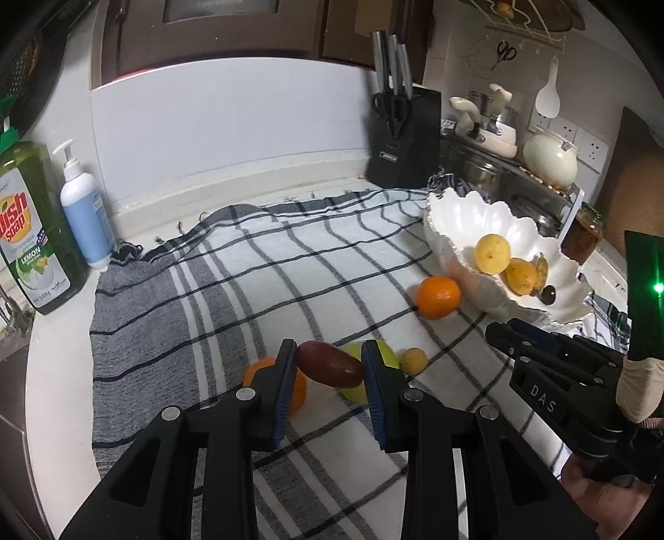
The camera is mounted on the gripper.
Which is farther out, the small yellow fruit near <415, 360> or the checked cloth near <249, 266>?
It's the checked cloth.

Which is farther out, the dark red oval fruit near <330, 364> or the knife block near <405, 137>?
It's the knife block.

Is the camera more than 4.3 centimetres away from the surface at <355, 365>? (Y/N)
Y

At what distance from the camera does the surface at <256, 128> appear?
I'd say 35.7 centimetres.

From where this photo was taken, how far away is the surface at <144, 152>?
Roughly 26.7 centimetres.

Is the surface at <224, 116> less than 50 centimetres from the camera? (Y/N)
Y

